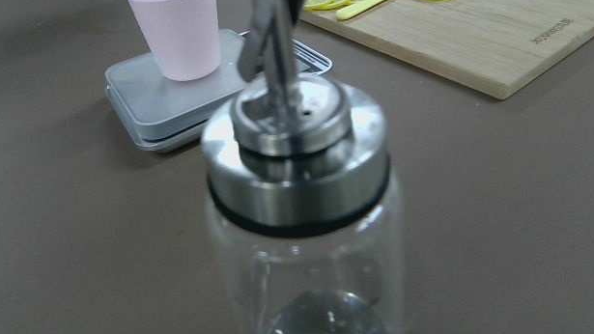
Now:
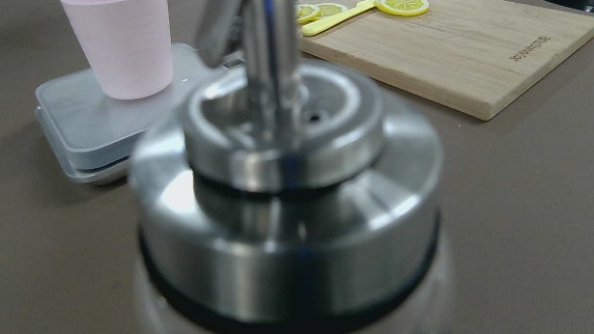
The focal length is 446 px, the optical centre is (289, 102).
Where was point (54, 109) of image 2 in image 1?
[122, 89]
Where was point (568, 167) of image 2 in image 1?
[572, 142]
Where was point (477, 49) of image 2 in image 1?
[500, 32]
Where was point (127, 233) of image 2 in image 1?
[187, 191]
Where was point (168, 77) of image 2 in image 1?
[216, 61]
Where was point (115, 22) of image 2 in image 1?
[173, 16]
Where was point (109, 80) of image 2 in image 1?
[168, 65]
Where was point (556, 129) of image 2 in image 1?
[567, 108]
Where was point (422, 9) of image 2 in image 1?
out of view
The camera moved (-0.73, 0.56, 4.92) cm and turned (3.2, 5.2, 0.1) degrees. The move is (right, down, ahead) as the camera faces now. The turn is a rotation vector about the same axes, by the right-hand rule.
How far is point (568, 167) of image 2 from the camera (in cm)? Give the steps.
Match in image 1: (572, 142)
Lens distortion: small
With the camera's turn undone = (572, 142) rotated by (-3.2, -5.2, -0.1) degrees = (520, 164)
Shift in x = 520 - 568 = -48 px
Pixels from centre = 520 - 289 = 231 px
Depth = (focal length × move right - pixels from centre × move ahead) / shift = (446 × (-0.73) - 231 × 4.92) / (-48) = (-325.58 - 1136.52) / (-48) = -1462.1 / (-48) = 30.5 cm
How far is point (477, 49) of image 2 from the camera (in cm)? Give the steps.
Match in image 1: (500, 32)
Lens distortion: small
With the camera's turn undone = (500, 32) rotated by (-3.2, -5.2, -0.1) degrees = (451, 59)
Shift in x = 451 - 477 = -26 px
Pixels from centre = 451 - 289 = 162 px
Depth = (focal length × move right - pixels from centre × move ahead) / shift = (446 × (-0.73) - 162 × 4.92) / (-26) = (-325.58 - 797.04) / (-26) = -1122.62 / (-26) = 43.2 cm
